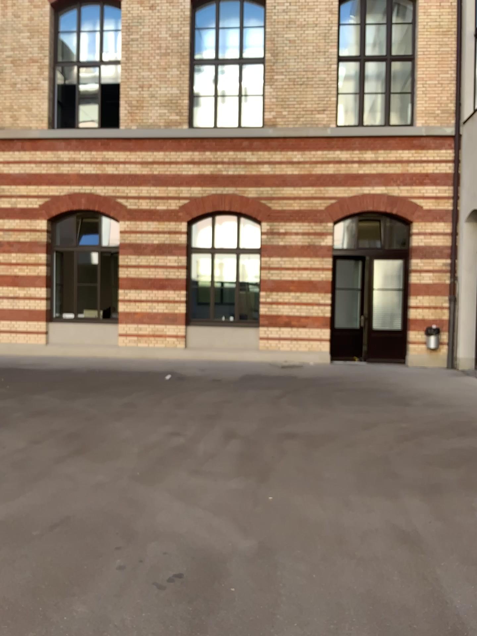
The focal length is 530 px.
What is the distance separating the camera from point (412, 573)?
2750mm

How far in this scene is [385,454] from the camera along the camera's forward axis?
4.81 meters

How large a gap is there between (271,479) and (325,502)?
588 millimetres

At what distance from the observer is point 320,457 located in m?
4.76

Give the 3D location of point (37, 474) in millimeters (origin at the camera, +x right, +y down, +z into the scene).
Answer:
(-1645, 1288, 4340)

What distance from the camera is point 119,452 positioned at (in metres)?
4.90

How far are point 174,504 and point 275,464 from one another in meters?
1.17

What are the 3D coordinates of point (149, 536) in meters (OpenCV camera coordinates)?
(-0.54, 1.31, 3.16)

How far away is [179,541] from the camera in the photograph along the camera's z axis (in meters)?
3.10

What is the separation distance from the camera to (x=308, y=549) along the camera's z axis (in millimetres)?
3018

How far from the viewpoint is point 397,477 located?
425cm

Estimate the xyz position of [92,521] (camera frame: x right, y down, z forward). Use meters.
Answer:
(-0.94, 1.31, 3.39)

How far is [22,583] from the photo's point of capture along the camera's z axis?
261 cm

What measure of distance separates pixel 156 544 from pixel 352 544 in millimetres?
1131

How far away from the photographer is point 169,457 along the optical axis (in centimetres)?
477
